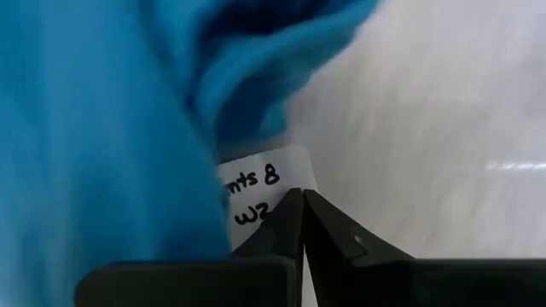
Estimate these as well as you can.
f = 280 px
Is the surface at [415, 235] less than 5 cm away from where the picture was taken? Format: JSON
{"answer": false}
How far away from the viewer does the surface at [438, 138] sit in centimeters? Format: JSON
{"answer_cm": 11.1}
In the actual world, the surface at [415, 235] is how far from the surface at [403, 59] in centimeters? Format: JSON
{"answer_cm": 7.3}
